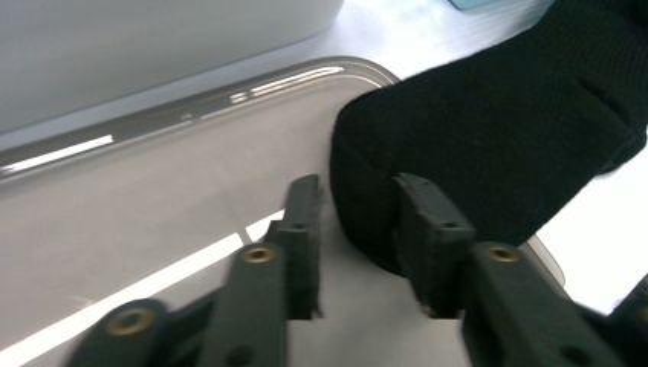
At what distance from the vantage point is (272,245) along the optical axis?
2.78 inches

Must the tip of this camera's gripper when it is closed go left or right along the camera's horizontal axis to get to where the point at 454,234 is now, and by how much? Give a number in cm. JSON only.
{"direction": "right", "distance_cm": 1.8}

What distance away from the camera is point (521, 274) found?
6.1cm

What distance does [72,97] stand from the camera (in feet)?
0.400

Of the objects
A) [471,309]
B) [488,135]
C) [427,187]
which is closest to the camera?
[471,309]

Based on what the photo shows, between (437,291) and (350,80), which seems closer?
(437,291)

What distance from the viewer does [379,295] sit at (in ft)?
0.398

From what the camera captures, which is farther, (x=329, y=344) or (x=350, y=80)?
(x=350, y=80)

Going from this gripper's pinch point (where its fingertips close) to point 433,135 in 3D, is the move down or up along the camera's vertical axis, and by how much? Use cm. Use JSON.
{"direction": "up", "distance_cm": 2.3}

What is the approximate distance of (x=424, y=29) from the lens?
19.3 cm

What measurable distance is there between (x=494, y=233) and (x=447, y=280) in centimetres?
5.8

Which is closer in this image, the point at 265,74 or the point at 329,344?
the point at 329,344

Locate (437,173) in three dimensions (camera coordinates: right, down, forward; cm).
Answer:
(4.5, -0.4, 13.1)

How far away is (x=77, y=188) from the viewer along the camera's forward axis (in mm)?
118

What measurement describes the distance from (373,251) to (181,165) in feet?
0.263

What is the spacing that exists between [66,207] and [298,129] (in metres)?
0.091

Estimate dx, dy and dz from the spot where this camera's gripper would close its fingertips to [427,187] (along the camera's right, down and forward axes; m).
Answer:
(0.019, -0.001, -0.019)

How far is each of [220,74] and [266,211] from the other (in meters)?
0.070

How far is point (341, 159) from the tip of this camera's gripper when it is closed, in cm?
1.4

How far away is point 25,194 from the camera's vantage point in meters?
0.114

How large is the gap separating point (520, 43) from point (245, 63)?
0.158 m

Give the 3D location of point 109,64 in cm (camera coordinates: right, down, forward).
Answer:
(-7.8, -4.3, 11.9)

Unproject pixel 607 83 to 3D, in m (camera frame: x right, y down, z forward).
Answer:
(0.153, -0.054, 0.178)

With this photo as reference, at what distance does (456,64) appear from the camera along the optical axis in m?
0.175

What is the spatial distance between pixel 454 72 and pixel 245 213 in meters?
0.128

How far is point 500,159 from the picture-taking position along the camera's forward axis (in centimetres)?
14.4

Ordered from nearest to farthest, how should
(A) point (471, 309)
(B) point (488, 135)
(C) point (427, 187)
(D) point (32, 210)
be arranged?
1. (A) point (471, 309)
2. (C) point (427, 187)
3. (D) point (32, 210)
4. (B) point (488, 135)
